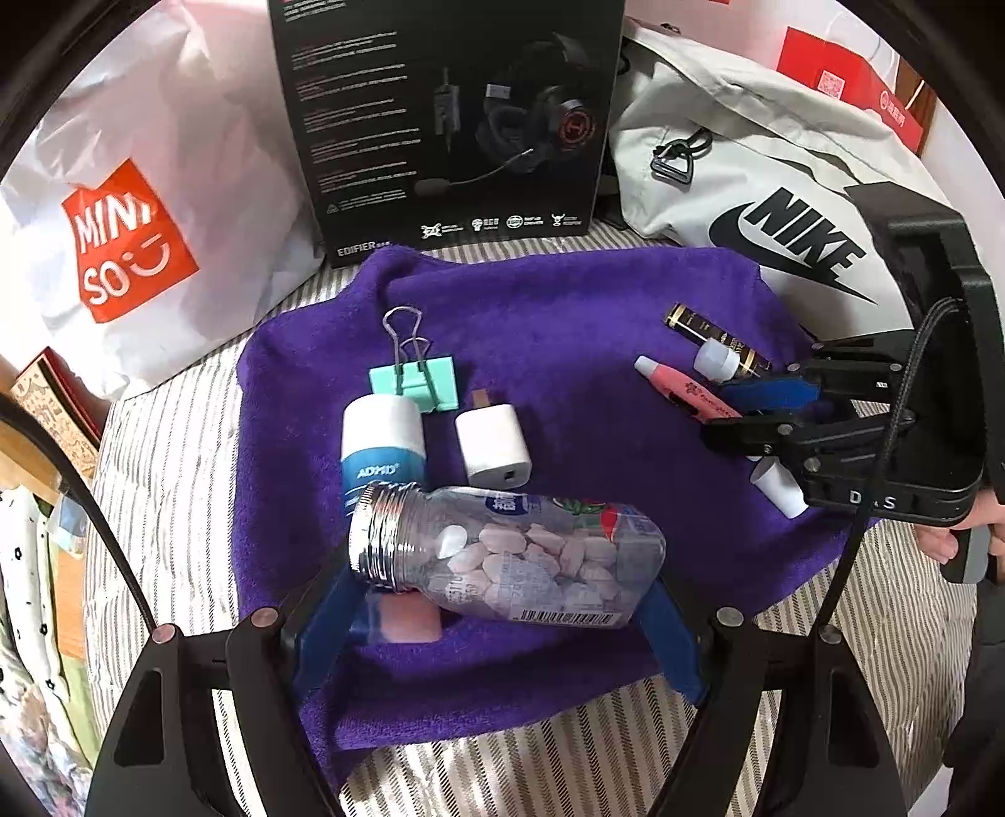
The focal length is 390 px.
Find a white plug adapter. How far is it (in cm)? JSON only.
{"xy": [494, 447], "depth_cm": 15.6}
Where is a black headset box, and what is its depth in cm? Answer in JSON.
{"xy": [446, 120], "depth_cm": 18.1}
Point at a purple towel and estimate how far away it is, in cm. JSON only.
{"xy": [566, 302], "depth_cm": 22.6}
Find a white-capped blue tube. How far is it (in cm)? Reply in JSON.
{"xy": [384, 444], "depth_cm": 14.8}
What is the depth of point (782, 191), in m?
0.174
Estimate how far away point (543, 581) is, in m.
0.089
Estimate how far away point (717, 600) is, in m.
0.146
